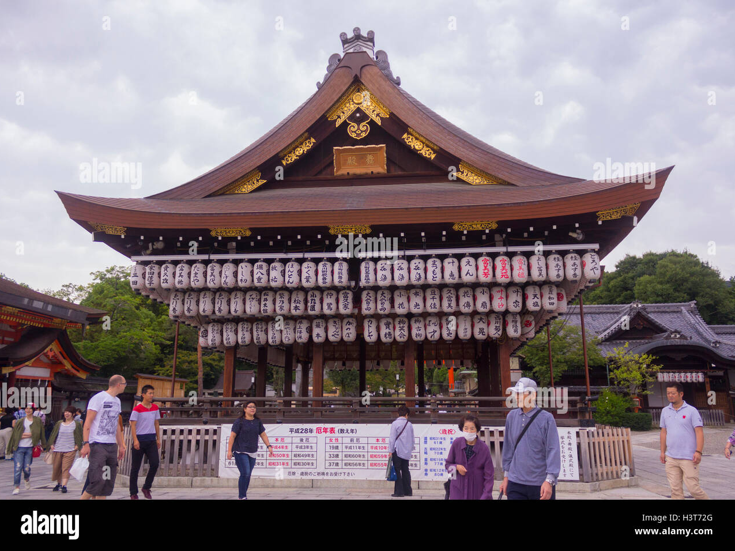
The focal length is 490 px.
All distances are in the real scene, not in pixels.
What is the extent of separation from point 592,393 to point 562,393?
19.3m

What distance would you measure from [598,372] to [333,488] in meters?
27.3

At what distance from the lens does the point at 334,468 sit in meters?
10.6

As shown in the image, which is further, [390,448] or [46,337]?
[46,337]

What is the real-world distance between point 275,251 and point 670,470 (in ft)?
31.4

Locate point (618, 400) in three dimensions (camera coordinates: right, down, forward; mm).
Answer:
(10319, 5135, 20083)

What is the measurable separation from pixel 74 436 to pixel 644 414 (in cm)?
2911

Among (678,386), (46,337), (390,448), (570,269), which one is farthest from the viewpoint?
(46,337)

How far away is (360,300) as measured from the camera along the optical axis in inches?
503

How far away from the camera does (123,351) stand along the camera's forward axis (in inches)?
1280

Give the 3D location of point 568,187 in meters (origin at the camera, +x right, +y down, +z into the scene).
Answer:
(5.05, -2.22, 12.24)

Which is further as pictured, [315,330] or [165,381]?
[165,381]

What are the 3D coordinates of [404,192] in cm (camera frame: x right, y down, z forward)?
(102, -228, 1335)

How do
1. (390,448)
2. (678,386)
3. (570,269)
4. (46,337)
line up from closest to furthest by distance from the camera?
(678,386) < (390,448) < (570,269) < (46,337)

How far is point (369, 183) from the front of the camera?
14383 mm

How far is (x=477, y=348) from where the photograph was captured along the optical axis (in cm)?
1690

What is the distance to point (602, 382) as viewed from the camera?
1286 inches

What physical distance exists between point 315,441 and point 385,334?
10.2ft

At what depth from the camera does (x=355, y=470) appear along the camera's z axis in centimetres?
1058

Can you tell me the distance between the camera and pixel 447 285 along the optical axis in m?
12.1

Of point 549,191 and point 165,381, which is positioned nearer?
point 549,191

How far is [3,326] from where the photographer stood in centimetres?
2033

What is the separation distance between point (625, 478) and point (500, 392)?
10.4 feet
